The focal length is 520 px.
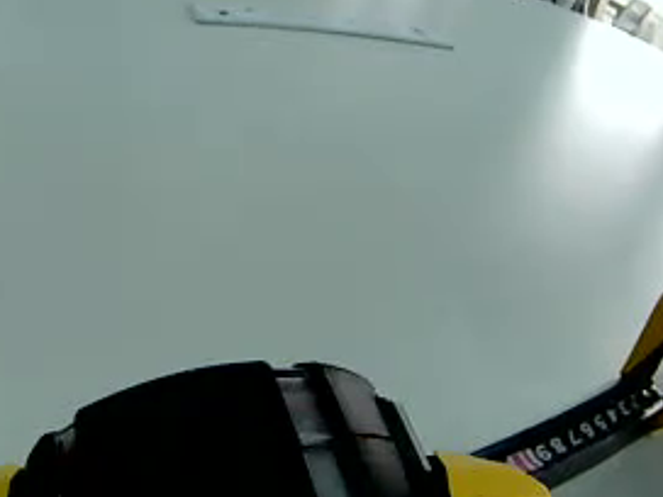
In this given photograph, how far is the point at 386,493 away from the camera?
81 millimetres

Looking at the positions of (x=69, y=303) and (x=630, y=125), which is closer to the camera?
(x=69, y=303)

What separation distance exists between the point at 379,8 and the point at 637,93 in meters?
0.368

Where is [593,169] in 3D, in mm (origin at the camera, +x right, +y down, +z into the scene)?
(205, -57, 360)

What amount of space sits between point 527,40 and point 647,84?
0.227m

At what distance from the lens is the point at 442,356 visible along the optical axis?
20.3 cm

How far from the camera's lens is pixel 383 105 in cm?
34.2

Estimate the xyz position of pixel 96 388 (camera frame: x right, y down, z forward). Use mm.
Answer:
(-77, 49, 156)

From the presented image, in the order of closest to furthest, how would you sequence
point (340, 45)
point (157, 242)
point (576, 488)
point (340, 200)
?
point (576, 488)
point (157, 242)
point (340, 200)
point (340, 45)

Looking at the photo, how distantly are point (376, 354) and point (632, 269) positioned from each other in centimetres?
19.0

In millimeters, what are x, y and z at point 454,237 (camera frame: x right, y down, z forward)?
(63, -5, 258)

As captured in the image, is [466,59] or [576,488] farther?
[466,59]

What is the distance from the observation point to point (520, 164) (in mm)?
331

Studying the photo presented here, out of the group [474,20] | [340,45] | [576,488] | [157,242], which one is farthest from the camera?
[474,20]

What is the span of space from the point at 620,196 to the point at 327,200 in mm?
236

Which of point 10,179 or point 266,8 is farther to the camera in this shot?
point 266,8

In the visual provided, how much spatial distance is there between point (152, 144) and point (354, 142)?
4.61 inches

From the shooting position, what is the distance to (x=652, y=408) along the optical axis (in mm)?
201

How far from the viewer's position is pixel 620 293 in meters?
0.261

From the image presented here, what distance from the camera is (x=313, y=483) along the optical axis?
75 mm

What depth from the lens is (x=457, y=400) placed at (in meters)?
0.190

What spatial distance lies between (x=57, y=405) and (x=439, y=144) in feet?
0.871

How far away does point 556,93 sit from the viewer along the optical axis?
468 millimetres
